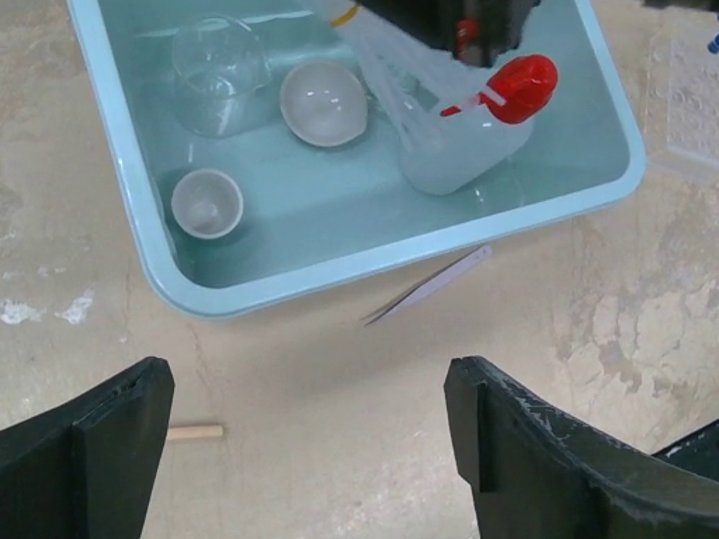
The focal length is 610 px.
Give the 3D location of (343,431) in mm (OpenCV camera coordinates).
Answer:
(-12, 113, 421)

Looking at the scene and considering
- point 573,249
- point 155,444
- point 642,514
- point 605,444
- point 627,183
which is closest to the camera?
point 642,514

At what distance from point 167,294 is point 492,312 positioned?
283 millimetres

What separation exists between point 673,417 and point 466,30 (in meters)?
0.44

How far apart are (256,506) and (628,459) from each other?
35.2 cm

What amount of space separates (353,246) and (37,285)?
21.3cm

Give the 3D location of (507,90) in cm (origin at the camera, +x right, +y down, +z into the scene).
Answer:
(8.4, -10.2, 34.5)

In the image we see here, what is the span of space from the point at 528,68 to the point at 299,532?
32.4 cm

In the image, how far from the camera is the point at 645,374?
19.96 inches

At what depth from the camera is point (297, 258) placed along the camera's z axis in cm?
43.0

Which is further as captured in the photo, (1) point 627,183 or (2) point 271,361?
(2) point 271,361

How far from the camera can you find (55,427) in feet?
0.31

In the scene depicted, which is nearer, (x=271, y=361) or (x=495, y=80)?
(x=495, y=80)

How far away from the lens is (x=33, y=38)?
0.40 m

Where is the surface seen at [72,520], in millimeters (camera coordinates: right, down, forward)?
(-45, 39, 93)

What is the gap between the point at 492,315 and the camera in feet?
1.55

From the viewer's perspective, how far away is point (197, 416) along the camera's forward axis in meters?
0.39

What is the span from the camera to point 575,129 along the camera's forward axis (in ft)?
1.28

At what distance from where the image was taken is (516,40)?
0.623 feet

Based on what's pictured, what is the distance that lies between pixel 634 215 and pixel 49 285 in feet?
1.54

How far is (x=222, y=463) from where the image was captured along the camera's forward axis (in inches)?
15.47

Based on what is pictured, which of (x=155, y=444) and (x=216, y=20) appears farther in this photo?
(x=216, y=20)

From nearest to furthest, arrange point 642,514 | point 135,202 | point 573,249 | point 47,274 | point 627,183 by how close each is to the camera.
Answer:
point 642,514
point 135,202
point 627,183
point 47,274
point 573,249
